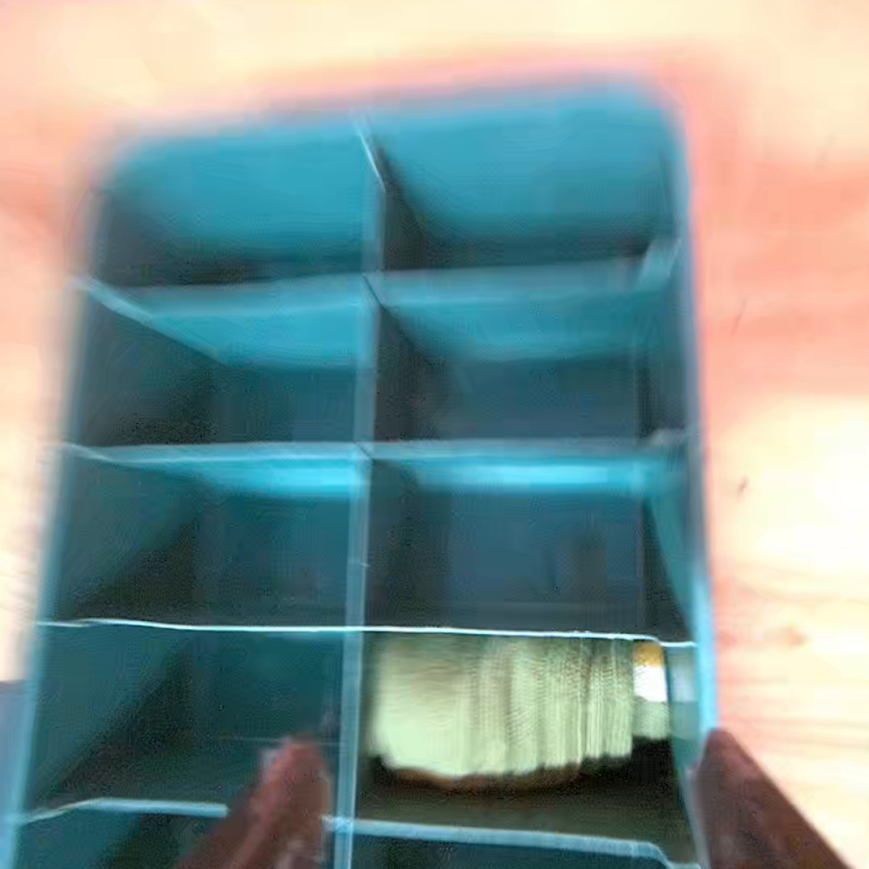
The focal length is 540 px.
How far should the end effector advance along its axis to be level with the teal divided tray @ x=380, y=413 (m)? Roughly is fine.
Approximately 0.14 m
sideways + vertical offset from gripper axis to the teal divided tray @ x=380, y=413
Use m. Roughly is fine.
0.05 m to the left, 0.00 m up
